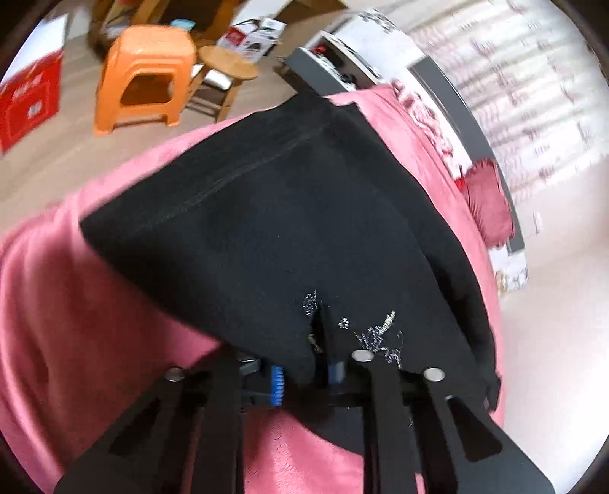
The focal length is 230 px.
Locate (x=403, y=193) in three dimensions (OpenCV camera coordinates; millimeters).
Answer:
(95, -55, 205)

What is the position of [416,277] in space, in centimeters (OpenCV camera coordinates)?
(10.1, 2.4, 19.1)

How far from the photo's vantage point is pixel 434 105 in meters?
1.183

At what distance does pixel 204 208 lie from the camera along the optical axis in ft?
0.360

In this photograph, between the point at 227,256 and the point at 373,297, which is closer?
the point at 227,256

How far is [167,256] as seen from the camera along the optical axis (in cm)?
9.0

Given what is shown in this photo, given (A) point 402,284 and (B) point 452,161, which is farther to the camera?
(B) point 452,161

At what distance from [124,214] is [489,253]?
7.574 feet

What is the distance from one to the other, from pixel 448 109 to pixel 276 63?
1.300 meters

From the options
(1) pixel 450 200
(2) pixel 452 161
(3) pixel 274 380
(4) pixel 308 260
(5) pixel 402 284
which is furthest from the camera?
(2) pixel 452 161

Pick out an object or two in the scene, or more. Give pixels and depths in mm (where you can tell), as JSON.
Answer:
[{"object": "wooden stool", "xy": [228, 68], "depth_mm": 586}, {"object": "pink blanket", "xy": [76, 323]}, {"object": "orange plastic stool", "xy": [148, 76]}, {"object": "red box", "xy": [30, 103]}, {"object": "dark red pillow", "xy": [489, 201], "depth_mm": 1276}]

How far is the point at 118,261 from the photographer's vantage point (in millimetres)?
81

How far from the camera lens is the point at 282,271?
0.405 feet

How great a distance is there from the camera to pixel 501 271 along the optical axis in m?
1.605

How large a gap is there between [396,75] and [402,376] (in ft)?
5.761

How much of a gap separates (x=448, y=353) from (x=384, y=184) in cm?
18.4

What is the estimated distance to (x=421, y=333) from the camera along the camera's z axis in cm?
17.6

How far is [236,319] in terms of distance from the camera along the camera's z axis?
94 millimetres
